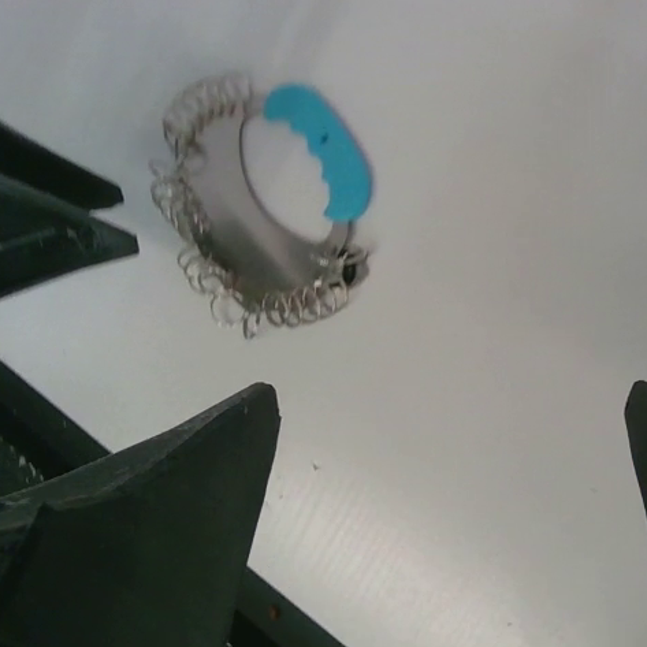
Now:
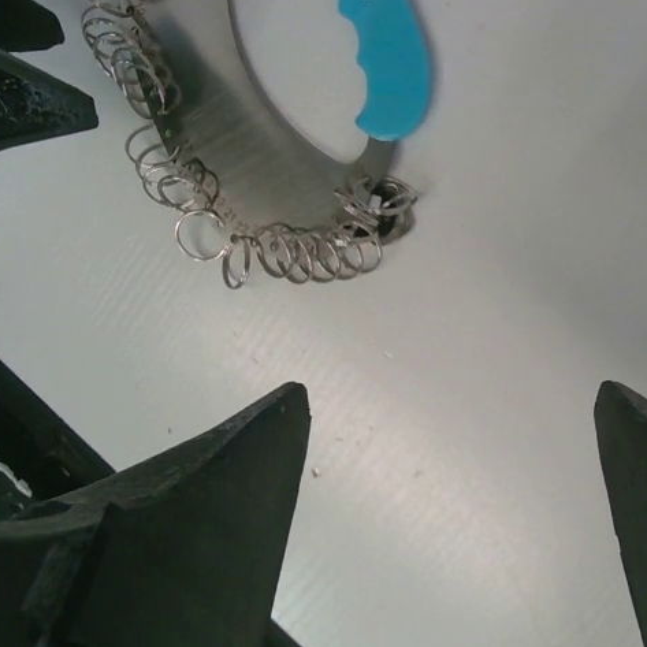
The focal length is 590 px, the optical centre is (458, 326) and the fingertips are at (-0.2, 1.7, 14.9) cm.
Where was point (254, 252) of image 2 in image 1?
[263, 312]
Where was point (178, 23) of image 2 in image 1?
[210, 183]
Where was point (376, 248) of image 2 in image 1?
[345, 292]
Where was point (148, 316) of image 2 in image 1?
[191, 373]
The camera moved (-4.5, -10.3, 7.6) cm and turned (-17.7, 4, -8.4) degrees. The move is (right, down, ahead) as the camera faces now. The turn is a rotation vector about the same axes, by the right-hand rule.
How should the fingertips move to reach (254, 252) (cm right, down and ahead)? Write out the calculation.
In image 1: (263, 312)
Lens distortion: small
Without the rotation = (263, 312) rotated by (17.7, -4, 8.4) degrees = (220, 84)
Shift in y = 84 − 252 = -168 px
Pixels from centre = 84 − 326 = -242 px
Depth = (focal length × move down − pixels from centre × move ahead) / shift = (590 × (-10.3) − (-242) × 7.6) / (-168) = (-6077 − (-1839.2)) / (-168) = -4237.8 / (-168) = 25.2 cm
Right of the camera = (x − centre x) × depth / focal length = (254 − 458) × 25.2 / 590 = -8.7 cm
Down from the camera = (y − centre y) × depth / focal length = (252 − 326) × 25.2 / 590 = -3.2 cm
Offset = (right, down, depth) − fingertips = (-8.7, -3.2, 25.2) − (-0.2, 1.7, 14.9) = (-8.5, -4.9, 10.3) cm
Between the fingers? no
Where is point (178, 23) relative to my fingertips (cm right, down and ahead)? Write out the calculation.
In image 1: (210, 183)
Lens distortion: small
Without the rotation = (210, 183) rotated by (17.7, -4, 8.4) degrees = (161, -90)
Shift in y = -90 − 23 = -113 px
Pixels from centre = -90 − 326 = -416 px
Depth = (focal length × move down − pixels from centre × move ahead) / shift = (590 × (-10.3) − (-416) × 7.6) / (-113) = (-6077 − (-3161.6)) / (-113) = -2915.4 / (-113) = 25.8 cm
Right of the camera ≈ -12.4 cm
Down from the camera ≈ -13.4 cm
Offset = (right, down, depth) − fingertips = (-12.4, -13.4, 25.8) − (-0.2, 1.7, 14.9) = (-12.2, -15.1, 10.9) cm
Between the fingers? no
